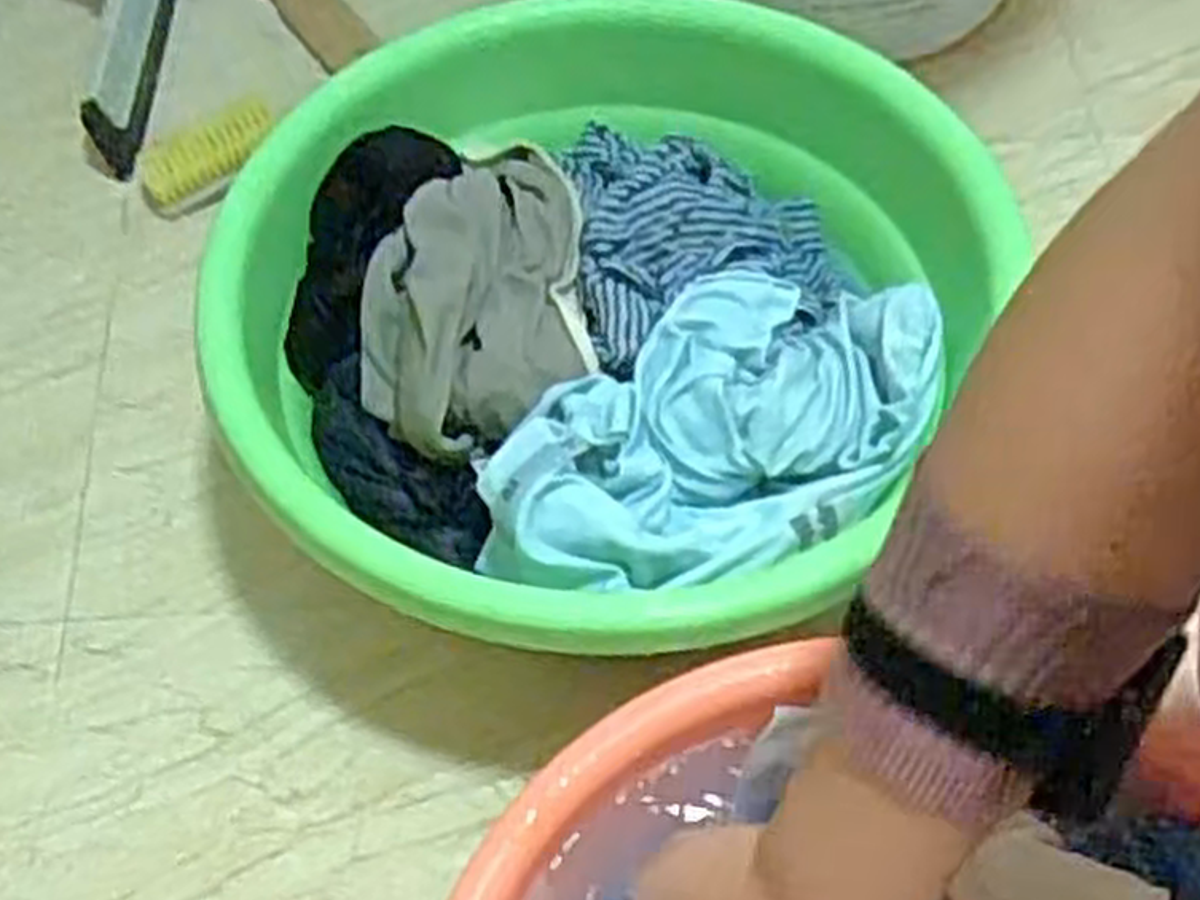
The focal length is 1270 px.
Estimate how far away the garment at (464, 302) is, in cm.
61.1
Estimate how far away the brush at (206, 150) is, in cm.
76.1
